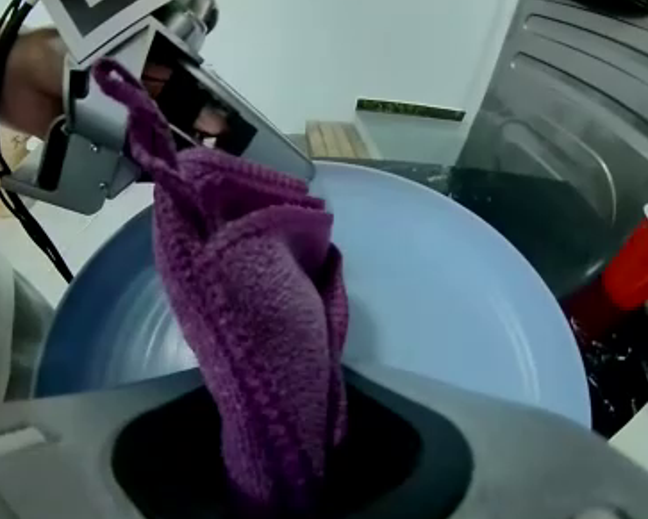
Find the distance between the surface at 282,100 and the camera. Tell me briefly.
5.3 feet from the camera.

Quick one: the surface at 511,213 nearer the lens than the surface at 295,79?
yes

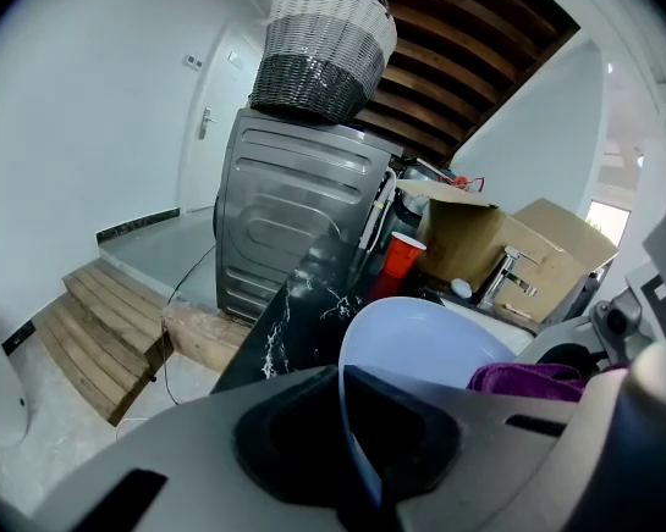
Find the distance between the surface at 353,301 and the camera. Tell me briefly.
0.8 feet from the camera.

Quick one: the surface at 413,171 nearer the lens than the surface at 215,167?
yes

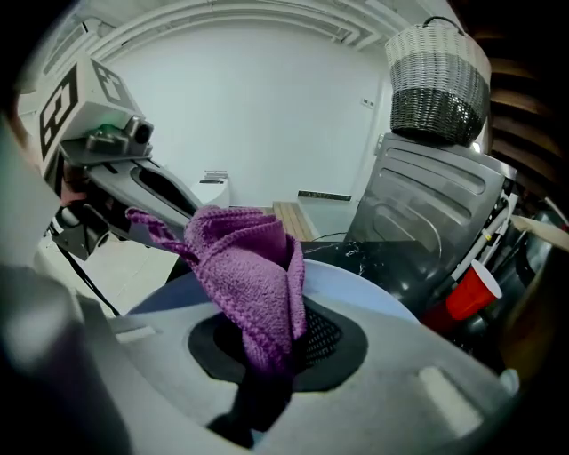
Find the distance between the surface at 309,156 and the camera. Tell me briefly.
5.3 feet from the camera.

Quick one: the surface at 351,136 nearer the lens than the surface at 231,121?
no

